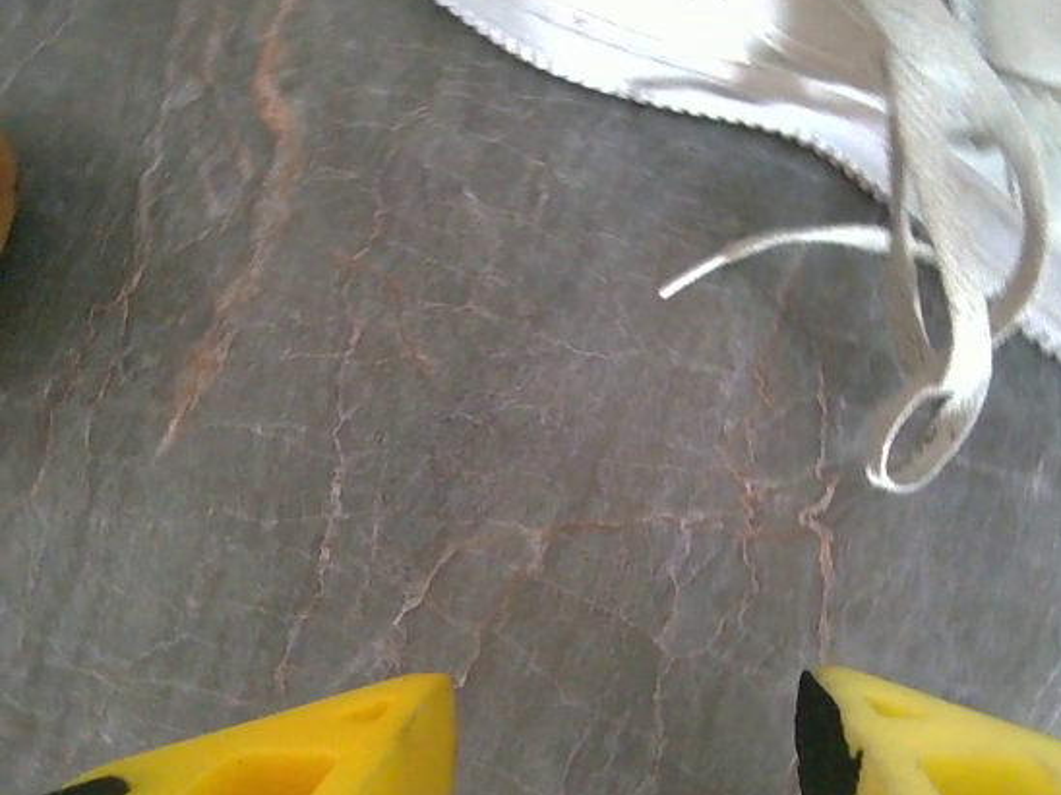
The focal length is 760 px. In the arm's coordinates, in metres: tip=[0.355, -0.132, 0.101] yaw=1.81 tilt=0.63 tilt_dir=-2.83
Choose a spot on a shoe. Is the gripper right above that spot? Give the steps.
Shoe: at (982, 95)
Spot straight below the gripper: (645, 639)
Error right in the picture ~ 0.057 m
Error up in the picture ~ 0.089 m
Picture right, in the arm's axes = (cos(yaw), sin(yaw)) = (cos(1.81), sin(1.81)) = (-0.237, 0.972)
Picture up, in the arm's axes = (-sin(yaw), cos(yaw)) = (-0.972, -0.237)
Move = error right * picture right + error up * picture up = 0.057 * (-0.237, 0.972) + 0.089 * (-0.972, -0.237) = (-0.100, 0.034) m
Goal = tip + move = (0.355, -0.132) + (-0.100, 0.034) = (0.255, -0.098) m
Distance to move = sqrt((-0.100)**2 + 0.034**2) = 0.106 m
Lined up (within 0.02 m)? 0.106 >= 0.02, so no
